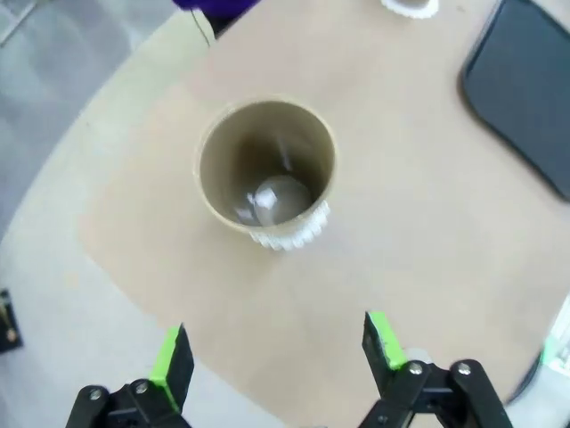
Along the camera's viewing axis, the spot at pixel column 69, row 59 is 5 feet out.
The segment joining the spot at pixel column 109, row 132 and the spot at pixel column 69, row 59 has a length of 2 feet.
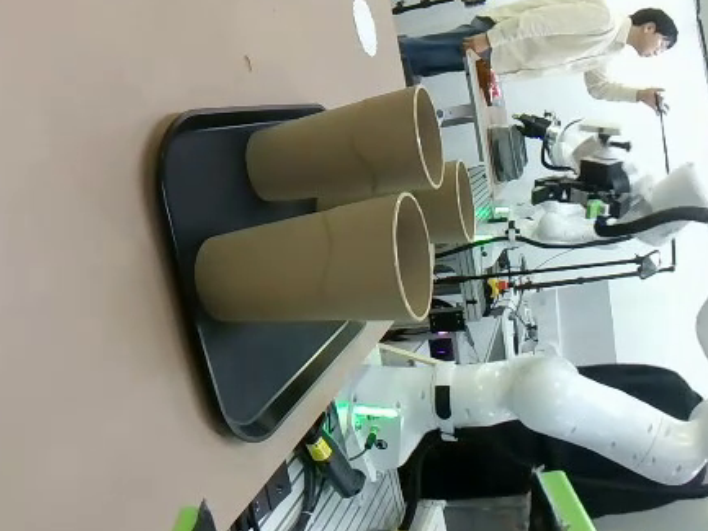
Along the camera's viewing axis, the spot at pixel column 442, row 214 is 2 feet out.
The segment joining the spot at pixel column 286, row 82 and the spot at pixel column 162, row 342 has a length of 1 foot.
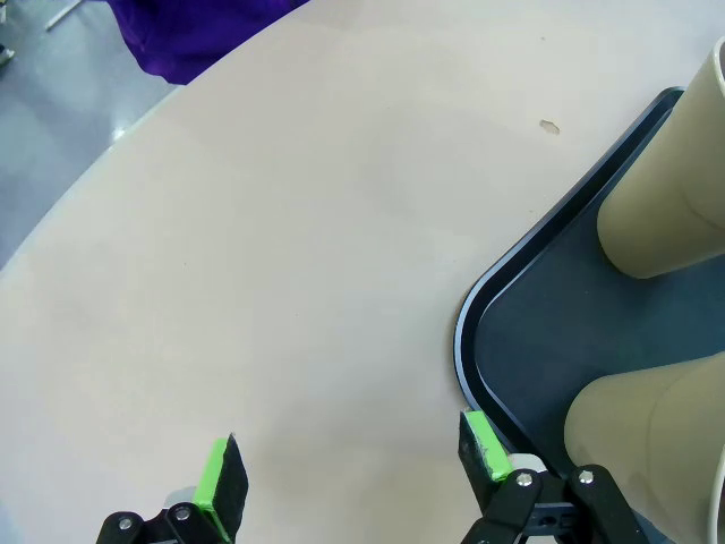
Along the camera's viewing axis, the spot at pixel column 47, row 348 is 1 foot out.
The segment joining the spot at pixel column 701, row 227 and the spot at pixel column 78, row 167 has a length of 6 feet.
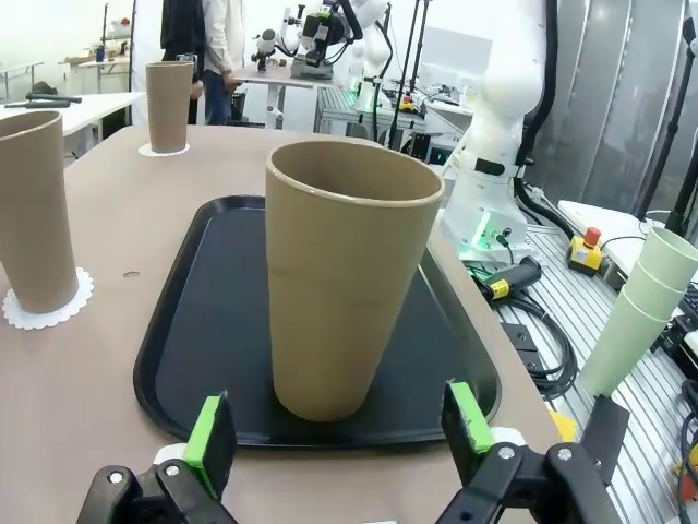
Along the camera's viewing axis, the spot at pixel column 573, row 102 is 9 feet out.
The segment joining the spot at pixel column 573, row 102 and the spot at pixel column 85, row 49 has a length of 17 feet.
